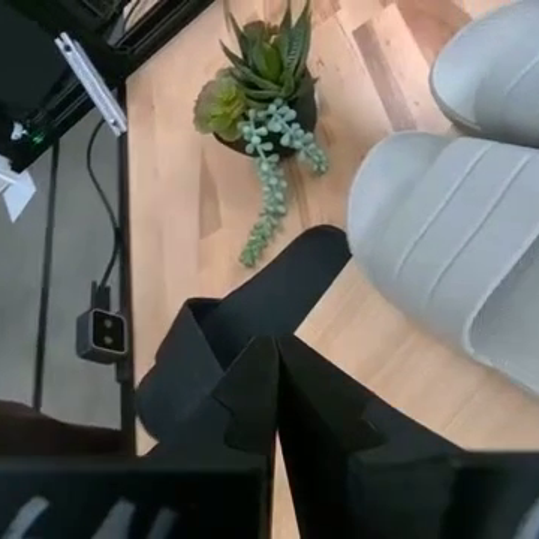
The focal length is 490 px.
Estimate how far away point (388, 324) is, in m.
0.295
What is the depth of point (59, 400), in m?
2.193
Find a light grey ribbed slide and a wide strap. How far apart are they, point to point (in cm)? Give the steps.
Light grey ribbed slide: pixel (503, 246), depth ≈ 20.6 cm
Wide strap: pixel (440, 253), depth ≈ 22.8 cm
Gap across the image ≈ 1.8 cm
Depth gap = 22.8 - 20.6 = 2.2 cm
Total distance = sqrt(gap across the image^2 + depth gap^2) = sqrt(1.8^2 + 2.2^2) = 2.8 cm
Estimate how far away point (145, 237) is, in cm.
56.7
